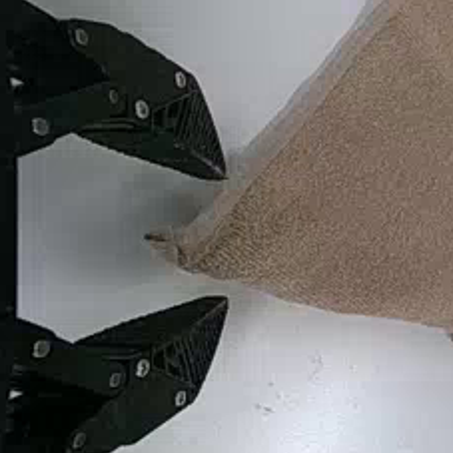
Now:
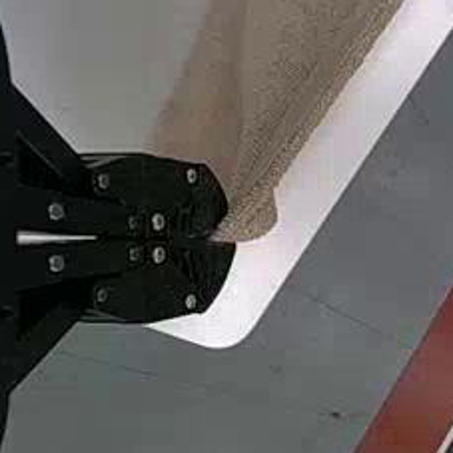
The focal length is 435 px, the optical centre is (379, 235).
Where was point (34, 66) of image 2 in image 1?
[241, 361]
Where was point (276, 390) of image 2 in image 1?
out of view
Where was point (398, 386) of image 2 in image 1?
out of view
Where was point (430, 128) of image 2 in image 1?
out of view
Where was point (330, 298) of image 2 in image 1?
out of view
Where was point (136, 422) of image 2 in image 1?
out of view
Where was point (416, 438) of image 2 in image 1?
out of view
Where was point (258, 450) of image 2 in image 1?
out of view
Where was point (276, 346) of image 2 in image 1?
out of view
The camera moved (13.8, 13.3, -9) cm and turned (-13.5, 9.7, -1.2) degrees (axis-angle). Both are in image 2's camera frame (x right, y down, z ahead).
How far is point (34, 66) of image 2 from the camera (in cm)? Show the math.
Same point in image 1: (241, 361)
Lens distortion: small
Corrected for the turn = (241, 361) rotated by (13.5, -9.7, 1.2) degrees = (160, 256)
Shift in y = 256 − 66 = 190 px
Pixels from centre = 256 − 235 = 21 px
Depth = (focal length × move down − pixels from centre × move ahead) / shift = (435 × 13.3 − 21 × (-9)) / 190 = (5785.5 − (-189)) / 190 = 5974.5 / 190 = 31.4 cm
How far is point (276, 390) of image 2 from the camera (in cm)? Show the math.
Same point in image 1: out of view, so can't triangulate
Depth ≈ 164.2 cm
